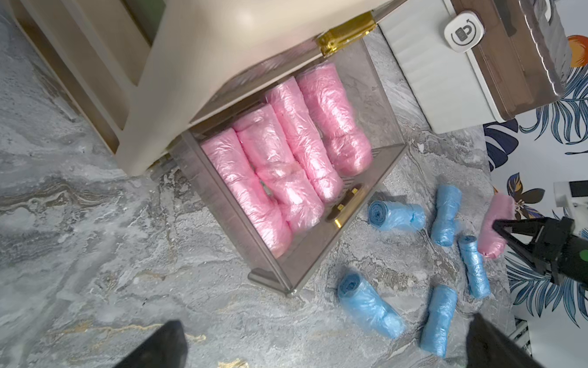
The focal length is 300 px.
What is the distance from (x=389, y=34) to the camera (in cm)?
50.6

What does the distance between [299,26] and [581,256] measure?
20.41 inches

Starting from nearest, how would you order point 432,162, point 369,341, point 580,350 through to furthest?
point 369,341 < point 432,162 < point 580,350

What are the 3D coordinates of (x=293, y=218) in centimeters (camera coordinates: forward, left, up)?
(24.5, -0.1, -2.6)

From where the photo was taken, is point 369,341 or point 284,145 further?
point 369,341

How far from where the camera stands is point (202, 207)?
0.32m

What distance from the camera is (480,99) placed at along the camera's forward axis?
46.1 centimetres

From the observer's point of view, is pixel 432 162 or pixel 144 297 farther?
pixel 432 162

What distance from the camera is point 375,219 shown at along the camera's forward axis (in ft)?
1.42

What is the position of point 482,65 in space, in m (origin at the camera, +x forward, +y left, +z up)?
(0.433, -0.303, 0.178)

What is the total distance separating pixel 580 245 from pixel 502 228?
10.4cm

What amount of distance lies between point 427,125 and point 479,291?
32.8 centimetres

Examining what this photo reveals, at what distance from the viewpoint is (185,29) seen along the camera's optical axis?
0.277ft

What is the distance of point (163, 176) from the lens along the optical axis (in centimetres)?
30.4

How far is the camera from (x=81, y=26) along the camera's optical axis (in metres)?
0.14

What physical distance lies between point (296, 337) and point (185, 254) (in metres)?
0.16

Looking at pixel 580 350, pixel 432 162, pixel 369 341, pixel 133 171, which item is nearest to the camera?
pixel 133 171

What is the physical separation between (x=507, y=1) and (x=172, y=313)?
55.1cm

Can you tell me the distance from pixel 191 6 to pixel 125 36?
7.8cm

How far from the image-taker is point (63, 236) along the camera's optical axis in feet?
0.86

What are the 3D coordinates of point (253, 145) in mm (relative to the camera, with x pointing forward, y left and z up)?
(243, 31, 30)

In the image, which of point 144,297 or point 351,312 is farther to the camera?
point 351,312

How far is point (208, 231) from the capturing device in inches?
12.61
